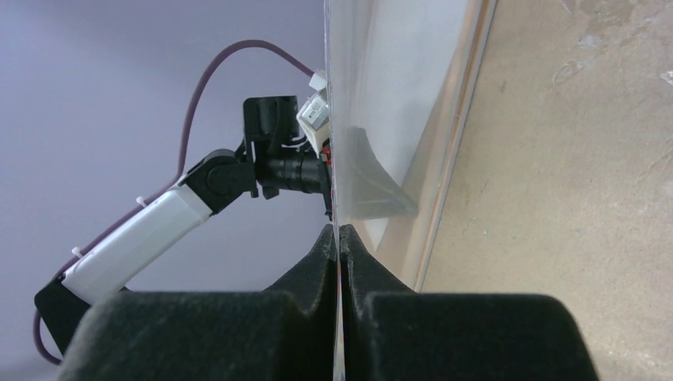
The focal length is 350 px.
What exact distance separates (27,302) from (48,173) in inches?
10.19

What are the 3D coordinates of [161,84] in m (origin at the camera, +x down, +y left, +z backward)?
(-0.224, 0.364, -0.685)

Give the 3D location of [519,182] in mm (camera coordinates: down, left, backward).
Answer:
(-12, -150, -292)

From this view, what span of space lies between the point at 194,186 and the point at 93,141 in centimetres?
41.4

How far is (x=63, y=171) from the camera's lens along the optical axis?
0.65 meters

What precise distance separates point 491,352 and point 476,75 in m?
0.37

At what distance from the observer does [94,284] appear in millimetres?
394

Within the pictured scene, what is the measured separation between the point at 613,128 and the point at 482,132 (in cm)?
12.3

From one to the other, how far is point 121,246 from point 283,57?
1.693 ft

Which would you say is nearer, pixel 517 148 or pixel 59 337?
pixel 517 148

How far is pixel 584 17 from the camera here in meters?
0.25

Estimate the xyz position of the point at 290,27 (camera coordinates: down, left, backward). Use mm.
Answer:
(-366, 113, -743)

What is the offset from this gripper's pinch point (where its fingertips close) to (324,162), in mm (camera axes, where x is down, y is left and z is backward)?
(-53, 18, -234)

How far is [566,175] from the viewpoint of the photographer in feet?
0.83

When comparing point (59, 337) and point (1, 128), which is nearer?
point (59, 337)

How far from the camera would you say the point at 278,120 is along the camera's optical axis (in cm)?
41.5

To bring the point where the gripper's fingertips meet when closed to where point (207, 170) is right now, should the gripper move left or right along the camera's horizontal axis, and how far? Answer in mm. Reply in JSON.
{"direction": "left", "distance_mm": 159}

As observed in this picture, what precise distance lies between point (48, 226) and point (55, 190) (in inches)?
2.90

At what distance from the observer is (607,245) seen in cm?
22.2

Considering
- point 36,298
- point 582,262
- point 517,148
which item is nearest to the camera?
point 582,262

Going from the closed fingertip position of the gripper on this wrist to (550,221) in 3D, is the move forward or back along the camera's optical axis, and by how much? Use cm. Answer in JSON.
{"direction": "forward", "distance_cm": 11.3}

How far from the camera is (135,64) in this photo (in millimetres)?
666

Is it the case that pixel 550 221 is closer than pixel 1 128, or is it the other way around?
pixel 550 221

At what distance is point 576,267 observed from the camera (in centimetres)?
24.1

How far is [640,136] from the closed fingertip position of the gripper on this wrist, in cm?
19.9

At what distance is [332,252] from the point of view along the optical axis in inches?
4.30

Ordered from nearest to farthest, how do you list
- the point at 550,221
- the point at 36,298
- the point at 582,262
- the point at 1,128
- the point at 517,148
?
the point at 582,262 < the point at 550,221 < the point at 517,148 < the point at 36,298 < the point at 1,128
